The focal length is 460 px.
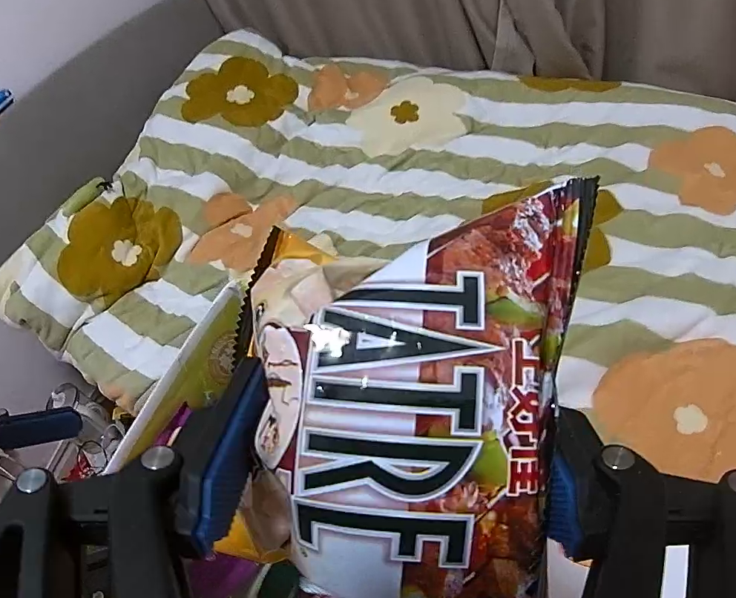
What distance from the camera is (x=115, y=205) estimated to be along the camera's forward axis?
80.4cm

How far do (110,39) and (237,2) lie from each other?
41.0cm

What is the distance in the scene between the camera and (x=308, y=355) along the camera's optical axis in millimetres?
102

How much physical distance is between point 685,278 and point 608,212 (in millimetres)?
167

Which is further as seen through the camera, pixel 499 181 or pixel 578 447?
pixel 499 181

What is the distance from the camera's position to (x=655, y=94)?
743mm

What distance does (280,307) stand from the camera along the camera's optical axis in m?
0.118

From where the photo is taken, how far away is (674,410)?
0.447 m

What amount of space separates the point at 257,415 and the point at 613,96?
963 millimetres

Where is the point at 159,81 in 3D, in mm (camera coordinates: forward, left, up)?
(1030, 568, 566)

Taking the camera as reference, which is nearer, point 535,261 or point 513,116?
point 535,261

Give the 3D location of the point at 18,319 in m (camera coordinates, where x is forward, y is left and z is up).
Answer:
(0.698, 0.679, -0.060)

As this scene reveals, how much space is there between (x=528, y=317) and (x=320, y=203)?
0.756 meters

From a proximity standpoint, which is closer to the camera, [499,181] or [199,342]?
[199,342]

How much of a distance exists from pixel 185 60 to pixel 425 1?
68.0 cm

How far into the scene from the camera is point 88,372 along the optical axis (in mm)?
707

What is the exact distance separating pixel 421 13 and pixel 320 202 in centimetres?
62.4

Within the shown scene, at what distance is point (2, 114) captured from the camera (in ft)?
2.336

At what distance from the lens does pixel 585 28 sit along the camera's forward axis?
82.8cm

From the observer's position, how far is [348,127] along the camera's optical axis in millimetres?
905

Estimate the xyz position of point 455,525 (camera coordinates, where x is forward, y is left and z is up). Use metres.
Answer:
(0.084, -0.017, -0.047)

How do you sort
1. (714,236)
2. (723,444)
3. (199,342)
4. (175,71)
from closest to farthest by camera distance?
(199,342) → (723,444) → (714,236) → (175,71)

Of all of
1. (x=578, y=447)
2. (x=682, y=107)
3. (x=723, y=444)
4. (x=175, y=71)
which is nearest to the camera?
(x=578, y=447)
